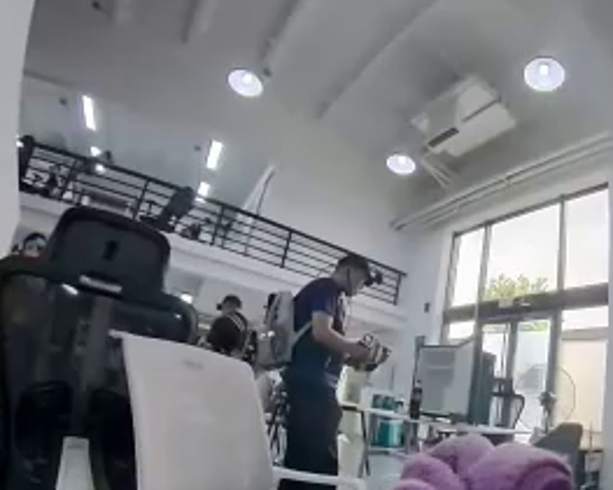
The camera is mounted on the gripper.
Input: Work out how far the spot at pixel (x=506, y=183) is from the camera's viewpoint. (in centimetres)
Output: 506.3 centimetres
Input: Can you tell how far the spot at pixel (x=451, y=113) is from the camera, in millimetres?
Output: 5003 millimetres
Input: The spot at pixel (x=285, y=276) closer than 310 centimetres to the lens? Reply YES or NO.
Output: NO
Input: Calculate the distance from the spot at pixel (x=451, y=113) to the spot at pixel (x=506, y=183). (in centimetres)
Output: 137.5 centimetres
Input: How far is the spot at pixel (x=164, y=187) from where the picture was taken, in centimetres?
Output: 609.9 centimetres
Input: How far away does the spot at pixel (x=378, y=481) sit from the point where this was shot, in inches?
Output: 112.2 inches
